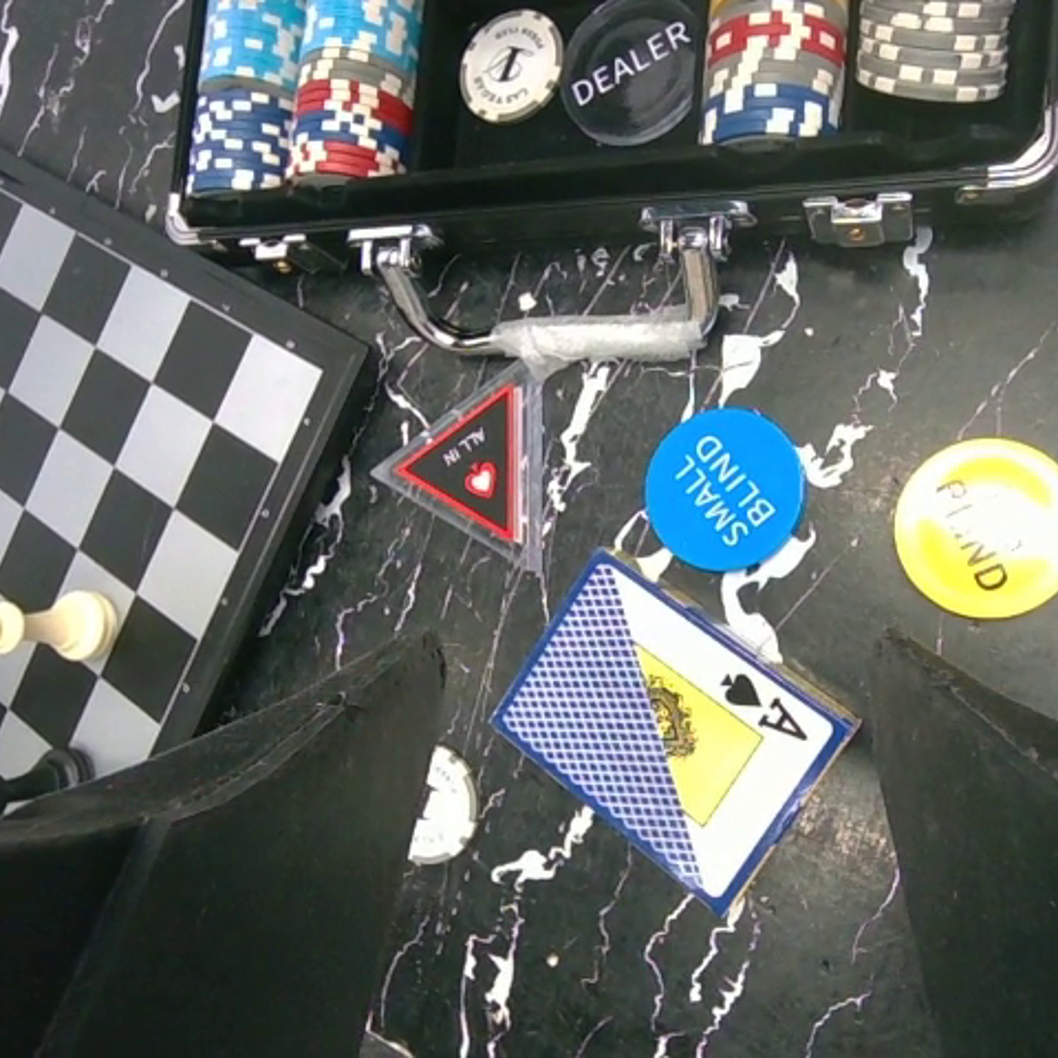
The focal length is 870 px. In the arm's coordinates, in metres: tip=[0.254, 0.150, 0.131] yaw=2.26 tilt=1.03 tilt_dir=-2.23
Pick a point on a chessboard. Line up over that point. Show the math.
Chessboard: at (153, 408)
Spot straight below the gripper: (787, 650)
Error right in the picture: about -0.234 m
Error up in the picture: about 0.088 m
Picture right, in the arm's axes = (cos(yaw), sin(yaw)) = (cos(2.26), sin(2.26)) = (-0.636, 0.772)
Picture up, in the arm's axes = (-sin(yaw), cos(yaw)) = (-0.772, -0.636)
Move = error right * picture right + error up * picture up = -0.234 * (-0.636, 0.772) + 0.088 * (-0.772, -0.636) = (0.081, -0.237) m
Target = tip + move = (0.254, 0.150) + (0.081, -0.237) = (0.335, -0.087) m
Length of the move = sqrt(0.081^2 + (-0.237)^2) = 0.250 m
Lined up before the move (within 0.02 m)? 0.250 >= 0.02, so no
